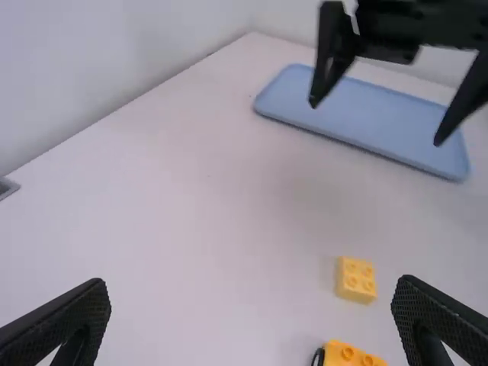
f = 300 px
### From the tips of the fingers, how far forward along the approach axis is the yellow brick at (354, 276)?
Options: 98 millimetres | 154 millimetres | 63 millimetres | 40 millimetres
154 millimetres

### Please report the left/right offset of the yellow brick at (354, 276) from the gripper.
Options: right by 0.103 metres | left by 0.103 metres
right by 0.103 metres

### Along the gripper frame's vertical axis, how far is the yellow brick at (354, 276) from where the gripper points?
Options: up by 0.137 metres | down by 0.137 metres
down by 0.137 metres

